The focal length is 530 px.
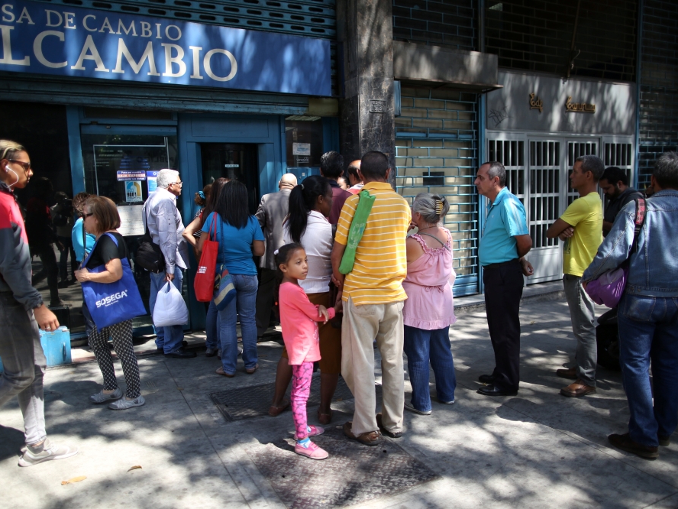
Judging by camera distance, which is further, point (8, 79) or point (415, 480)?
point (8, 79)

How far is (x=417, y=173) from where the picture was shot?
25.1ft

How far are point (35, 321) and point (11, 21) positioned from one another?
10.2 ft

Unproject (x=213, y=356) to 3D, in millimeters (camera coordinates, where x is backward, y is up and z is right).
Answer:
(-5600, -1087, -1341)

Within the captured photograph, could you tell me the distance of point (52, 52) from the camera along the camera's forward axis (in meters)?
5.03

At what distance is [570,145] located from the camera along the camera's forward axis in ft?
30.5

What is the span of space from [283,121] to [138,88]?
5.85 feet

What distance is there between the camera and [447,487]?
317 cm

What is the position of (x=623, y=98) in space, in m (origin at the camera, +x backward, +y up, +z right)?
(-9.92, 2.89, 5.29)

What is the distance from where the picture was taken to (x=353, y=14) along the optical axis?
256 inches

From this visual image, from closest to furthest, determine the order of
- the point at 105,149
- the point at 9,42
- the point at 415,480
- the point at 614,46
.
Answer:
the point at 415,480 → the point at 9,42 → the point at 105,149 → the point at 614,46

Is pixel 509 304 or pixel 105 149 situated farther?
pixel 105 149

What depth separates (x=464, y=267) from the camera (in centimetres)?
819

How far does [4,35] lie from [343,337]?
4.22 meters

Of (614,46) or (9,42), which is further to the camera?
(614,46)

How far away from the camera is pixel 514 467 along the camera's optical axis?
11.1 ft

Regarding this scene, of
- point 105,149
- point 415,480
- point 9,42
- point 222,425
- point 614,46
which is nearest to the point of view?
point 415,480

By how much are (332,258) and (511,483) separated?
1790 millimetres

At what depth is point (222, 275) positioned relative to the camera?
4.87 metres

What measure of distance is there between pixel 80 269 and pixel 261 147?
3174 millimetres

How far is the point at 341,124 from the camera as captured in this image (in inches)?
272

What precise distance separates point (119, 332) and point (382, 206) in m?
2.29

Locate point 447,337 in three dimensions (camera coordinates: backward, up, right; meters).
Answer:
(-4.17, -0.65, 0.86)
